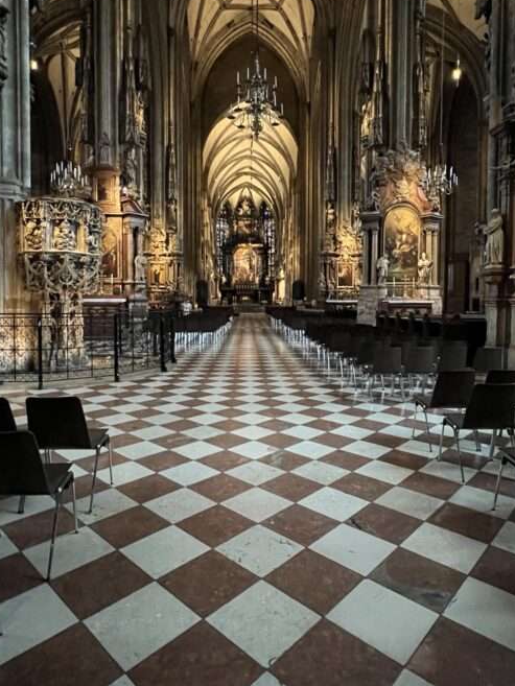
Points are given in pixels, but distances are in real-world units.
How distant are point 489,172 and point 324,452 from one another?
822cm

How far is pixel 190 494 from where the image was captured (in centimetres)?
346

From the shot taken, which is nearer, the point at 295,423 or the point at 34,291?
the point at 295,423

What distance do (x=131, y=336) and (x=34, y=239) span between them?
264cm

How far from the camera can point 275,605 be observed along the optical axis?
222cm

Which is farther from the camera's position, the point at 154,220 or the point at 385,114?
the point at 154,220

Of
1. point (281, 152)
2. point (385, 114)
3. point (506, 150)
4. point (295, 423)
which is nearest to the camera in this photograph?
point (295, 423)

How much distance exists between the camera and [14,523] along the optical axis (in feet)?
9.98

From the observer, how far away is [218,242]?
61814mm

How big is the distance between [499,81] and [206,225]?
38712mm

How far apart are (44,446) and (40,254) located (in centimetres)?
652

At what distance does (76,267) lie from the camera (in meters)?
9.04

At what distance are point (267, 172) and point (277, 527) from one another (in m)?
58.3

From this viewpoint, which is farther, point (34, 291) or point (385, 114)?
point (385, 114)

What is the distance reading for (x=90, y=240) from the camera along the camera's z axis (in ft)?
30.3

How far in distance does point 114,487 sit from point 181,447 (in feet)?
3.25

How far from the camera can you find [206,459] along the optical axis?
13.7ft

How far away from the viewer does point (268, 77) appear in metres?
33.2

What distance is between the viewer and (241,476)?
3.79m

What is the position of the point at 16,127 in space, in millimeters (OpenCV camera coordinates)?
(-4690, -4200, 9008)

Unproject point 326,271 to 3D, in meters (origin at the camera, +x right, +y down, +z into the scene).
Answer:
(3.65, -3.84, 24.99)

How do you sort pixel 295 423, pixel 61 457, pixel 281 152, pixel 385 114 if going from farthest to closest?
1. pixel 281 152
2. pixel 385 114
3. pixel 295 423
4. pixel 61 457

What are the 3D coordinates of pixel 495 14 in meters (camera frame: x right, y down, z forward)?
(4.68, -6.49, 8.97)
